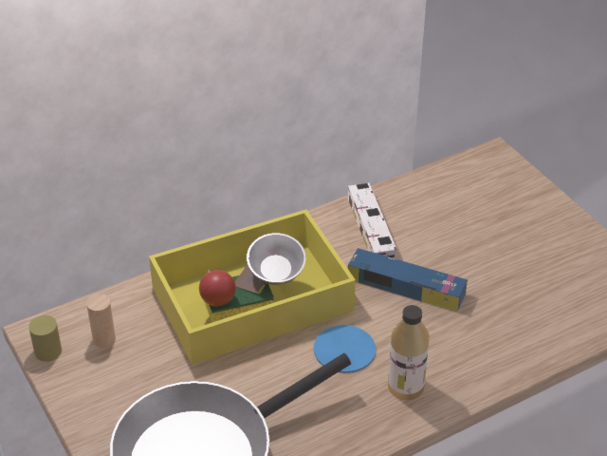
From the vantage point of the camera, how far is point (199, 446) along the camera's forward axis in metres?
1.852

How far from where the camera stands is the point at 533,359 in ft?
6.532

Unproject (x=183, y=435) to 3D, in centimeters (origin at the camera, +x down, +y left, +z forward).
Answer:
(32.4, 18.8, 186.7)

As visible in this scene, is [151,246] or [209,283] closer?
[209,283]

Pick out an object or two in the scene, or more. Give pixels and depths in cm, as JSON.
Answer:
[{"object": "box", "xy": [371, 220], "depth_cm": 219.8}]

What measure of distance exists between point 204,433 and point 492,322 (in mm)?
539

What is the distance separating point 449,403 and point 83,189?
87.3cm

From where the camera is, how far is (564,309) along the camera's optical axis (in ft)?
6.818

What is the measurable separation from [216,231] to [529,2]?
2.261 metres

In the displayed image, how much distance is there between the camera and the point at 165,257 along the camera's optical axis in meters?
2.075

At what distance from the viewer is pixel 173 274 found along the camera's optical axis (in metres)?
2.108

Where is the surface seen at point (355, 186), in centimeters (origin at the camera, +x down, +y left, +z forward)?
(-7.9, -9.8, 227.1)

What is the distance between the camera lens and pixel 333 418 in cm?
189.8

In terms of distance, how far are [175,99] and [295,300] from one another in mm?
564

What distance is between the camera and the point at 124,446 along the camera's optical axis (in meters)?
1.829

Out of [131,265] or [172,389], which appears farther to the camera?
[131,265]

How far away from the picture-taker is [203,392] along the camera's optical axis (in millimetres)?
1896
